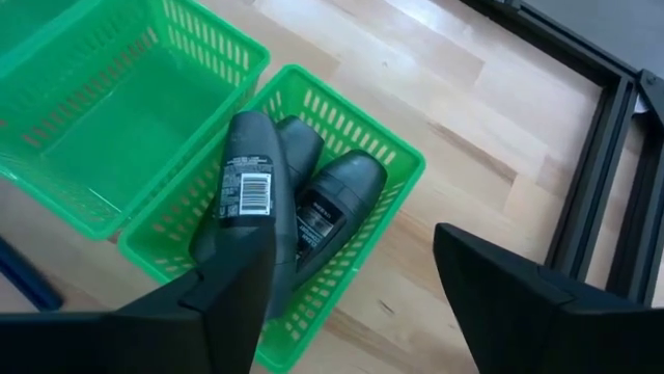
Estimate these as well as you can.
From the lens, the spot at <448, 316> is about 24.5 centimetres away.
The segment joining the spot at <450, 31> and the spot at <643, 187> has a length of 21.9 centimetres.
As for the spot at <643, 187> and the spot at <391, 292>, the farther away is the spot at <643, 187>.
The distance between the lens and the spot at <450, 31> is 32.3 centimetres.
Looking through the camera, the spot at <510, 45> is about 33.0 centimetres away.
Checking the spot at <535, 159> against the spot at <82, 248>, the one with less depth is the spot at <82, 248>.
